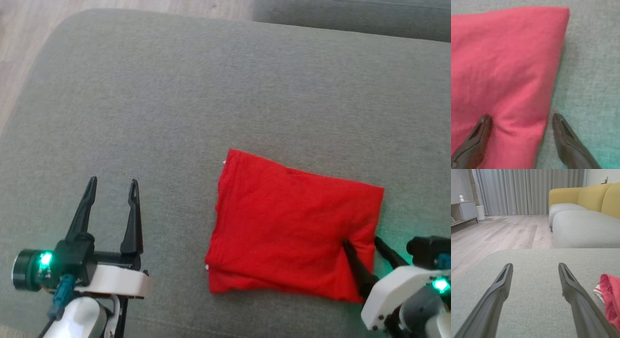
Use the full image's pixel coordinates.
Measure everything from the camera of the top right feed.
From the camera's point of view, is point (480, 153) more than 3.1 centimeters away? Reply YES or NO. YES
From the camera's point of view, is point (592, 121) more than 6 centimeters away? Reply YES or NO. YES
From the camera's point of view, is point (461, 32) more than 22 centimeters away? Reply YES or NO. NO
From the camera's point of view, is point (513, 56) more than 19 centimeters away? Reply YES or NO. NO
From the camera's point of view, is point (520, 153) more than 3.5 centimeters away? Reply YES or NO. YES
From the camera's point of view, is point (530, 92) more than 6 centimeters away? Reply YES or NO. YES
